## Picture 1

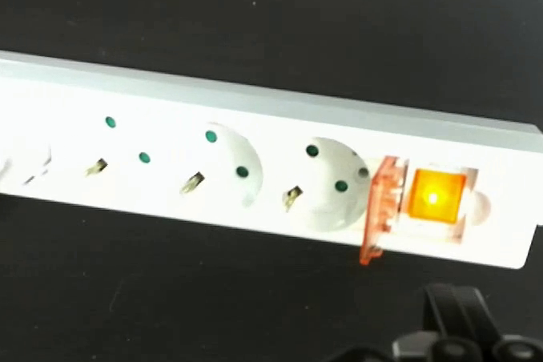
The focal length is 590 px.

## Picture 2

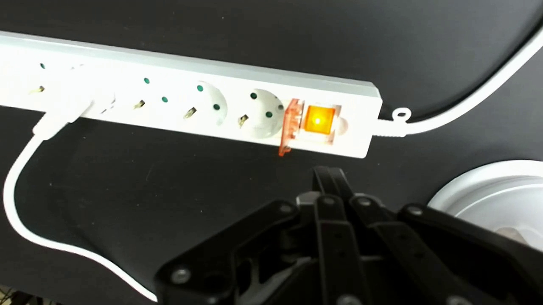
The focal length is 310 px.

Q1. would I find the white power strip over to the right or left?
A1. Left.

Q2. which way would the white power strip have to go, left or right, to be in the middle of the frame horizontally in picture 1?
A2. Right.

